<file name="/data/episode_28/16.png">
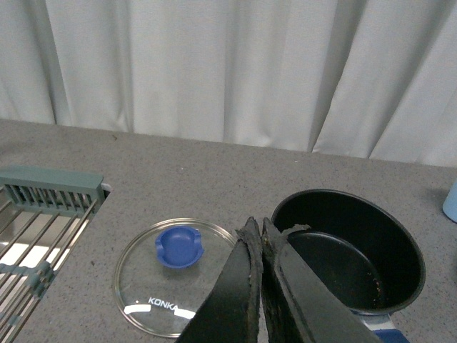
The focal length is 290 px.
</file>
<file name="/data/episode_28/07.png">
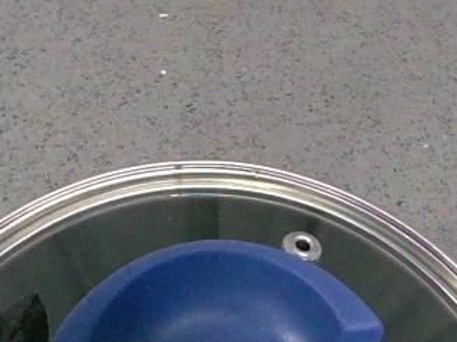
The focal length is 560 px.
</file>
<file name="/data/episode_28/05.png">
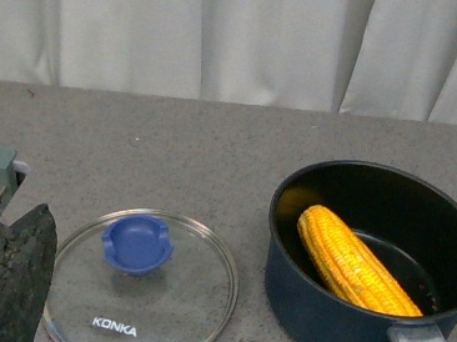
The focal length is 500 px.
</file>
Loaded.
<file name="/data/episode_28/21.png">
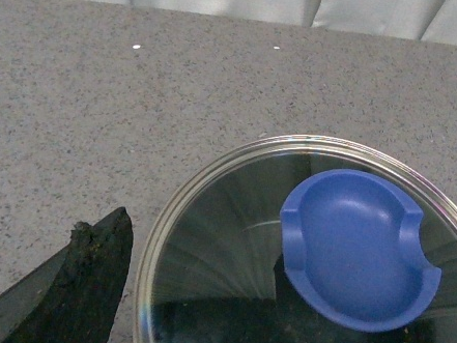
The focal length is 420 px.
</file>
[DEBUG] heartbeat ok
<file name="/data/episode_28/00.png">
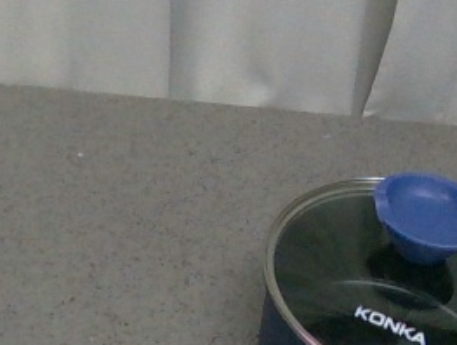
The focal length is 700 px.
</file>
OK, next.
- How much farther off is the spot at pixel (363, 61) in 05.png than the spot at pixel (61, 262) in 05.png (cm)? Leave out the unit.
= 19.2
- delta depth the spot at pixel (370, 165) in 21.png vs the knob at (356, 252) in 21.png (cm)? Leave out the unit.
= 7.3
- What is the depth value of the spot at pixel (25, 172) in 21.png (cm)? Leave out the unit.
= 31.0
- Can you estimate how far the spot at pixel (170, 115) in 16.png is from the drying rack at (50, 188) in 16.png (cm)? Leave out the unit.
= 26.8
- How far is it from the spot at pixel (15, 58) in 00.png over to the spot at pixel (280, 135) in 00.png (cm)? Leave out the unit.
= 27.8
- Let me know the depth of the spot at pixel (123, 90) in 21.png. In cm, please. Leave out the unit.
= 36.4
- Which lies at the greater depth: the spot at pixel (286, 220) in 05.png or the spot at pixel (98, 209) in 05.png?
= spot at pixel (98, 209) in 05.png
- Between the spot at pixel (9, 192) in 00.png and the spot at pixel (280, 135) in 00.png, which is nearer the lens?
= spot at pixel (9, 192) in 00.png
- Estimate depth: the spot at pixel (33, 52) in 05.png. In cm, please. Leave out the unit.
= 68.4
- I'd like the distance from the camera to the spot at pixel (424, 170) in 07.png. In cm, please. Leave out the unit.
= 29.1
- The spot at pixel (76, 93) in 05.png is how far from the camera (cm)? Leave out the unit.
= 70.3
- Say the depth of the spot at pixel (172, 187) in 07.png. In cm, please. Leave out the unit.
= 15.5
